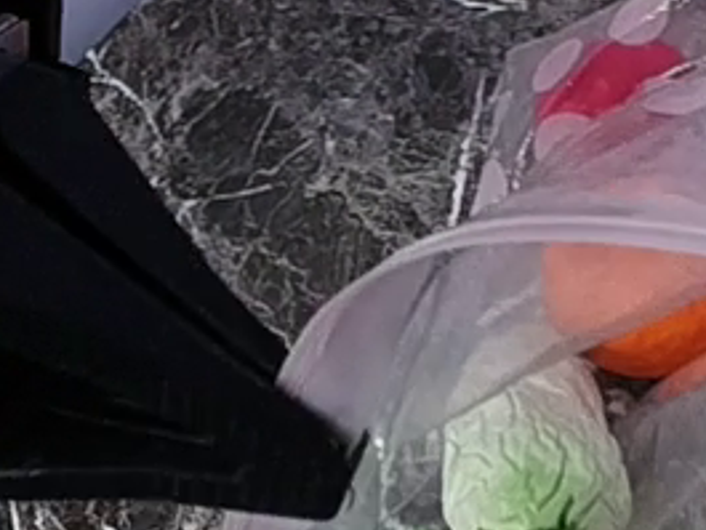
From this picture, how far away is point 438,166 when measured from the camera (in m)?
0.452

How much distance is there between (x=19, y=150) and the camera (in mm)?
128

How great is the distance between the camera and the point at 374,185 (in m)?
0.469

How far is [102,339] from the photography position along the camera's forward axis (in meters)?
0.119

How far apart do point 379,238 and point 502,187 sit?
67 millimetres

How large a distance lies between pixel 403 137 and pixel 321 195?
0.054 meters

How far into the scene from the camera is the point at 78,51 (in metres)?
0.722

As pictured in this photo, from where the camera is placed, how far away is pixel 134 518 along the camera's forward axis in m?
0.457

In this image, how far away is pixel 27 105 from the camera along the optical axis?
0.133 meters

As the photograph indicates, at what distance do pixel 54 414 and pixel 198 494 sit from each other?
0.029m

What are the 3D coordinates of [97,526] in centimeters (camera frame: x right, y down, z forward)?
(-13.9, 14.0, 46.8)

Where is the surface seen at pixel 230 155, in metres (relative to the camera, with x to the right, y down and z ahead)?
(-0.073, -0.065, 0.539)

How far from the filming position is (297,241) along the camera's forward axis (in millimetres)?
480

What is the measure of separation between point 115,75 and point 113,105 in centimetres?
3.0

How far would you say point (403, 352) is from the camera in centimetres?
13.0

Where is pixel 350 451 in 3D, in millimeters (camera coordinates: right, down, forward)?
(0, 27, 132)

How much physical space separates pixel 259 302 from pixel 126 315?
354 mm

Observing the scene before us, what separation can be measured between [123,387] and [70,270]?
18 mm
